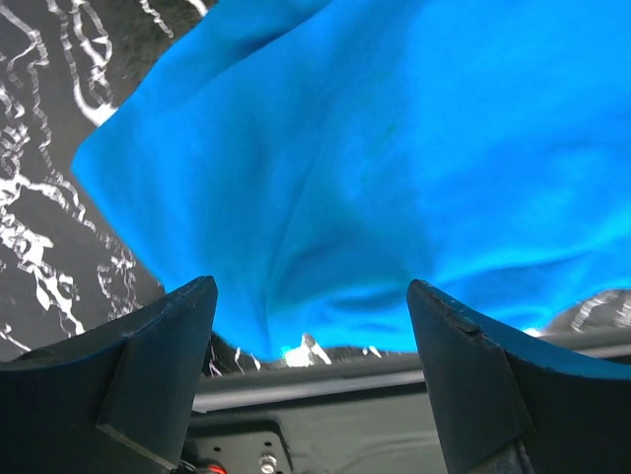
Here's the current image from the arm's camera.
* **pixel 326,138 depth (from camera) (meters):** 0.16
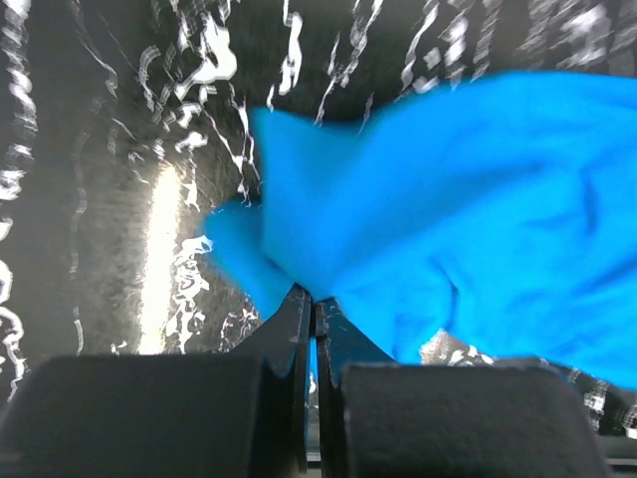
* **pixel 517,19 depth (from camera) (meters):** 0.31
